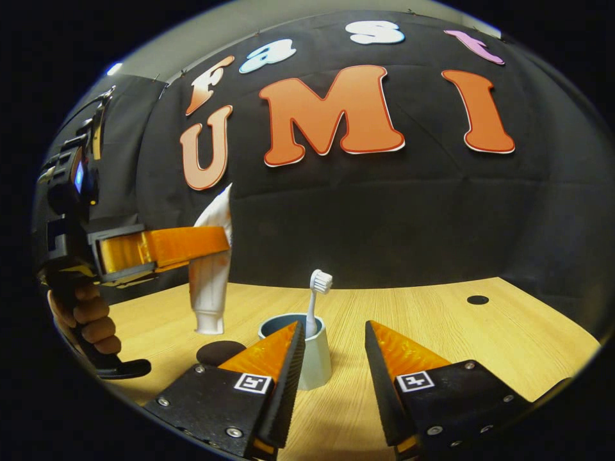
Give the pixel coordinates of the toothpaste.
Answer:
(207, 301)

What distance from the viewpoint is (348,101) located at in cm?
42.2

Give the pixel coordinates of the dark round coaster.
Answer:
(220, 352)

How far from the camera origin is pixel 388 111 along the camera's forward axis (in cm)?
39.8

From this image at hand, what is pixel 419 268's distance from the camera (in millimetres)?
490

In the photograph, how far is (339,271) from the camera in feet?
1.889

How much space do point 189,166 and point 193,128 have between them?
177 millimetres

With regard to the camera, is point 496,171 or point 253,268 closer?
point 496,171

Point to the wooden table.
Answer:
[464,346]

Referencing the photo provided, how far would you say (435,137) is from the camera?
0.379m

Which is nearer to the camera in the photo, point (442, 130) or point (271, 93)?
point (442, 130)

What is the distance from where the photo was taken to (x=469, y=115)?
1.037 feet

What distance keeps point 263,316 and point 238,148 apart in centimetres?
54.8

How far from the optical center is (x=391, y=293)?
1.623 feet

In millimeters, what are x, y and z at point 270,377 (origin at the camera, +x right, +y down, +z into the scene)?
(-19, 74, 68)

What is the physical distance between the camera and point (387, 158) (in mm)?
441

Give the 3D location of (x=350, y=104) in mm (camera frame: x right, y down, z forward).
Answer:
(99, -367, 423)

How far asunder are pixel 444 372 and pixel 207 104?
940 mm

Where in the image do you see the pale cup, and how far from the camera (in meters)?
(315,362), 0.184 meters

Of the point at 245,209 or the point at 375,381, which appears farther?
the point at 245,209

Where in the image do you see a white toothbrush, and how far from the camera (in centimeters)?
(311, 323), 20.6 centimeters

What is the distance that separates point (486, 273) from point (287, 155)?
27.32 inches
